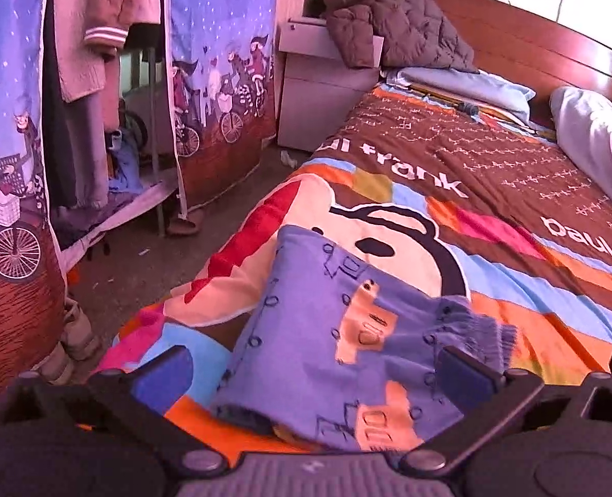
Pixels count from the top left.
In camera coordinates, the colourful bedspread located at (506, 229) has a depth of 0.57 m.
As for the blue patterned pants located at (336, 327) and the nightstand located at (326, 80), the farther away is the nightstand.
Measured from the camera, the dark quilted jacket located at (393, 24) is 1.27 m away.
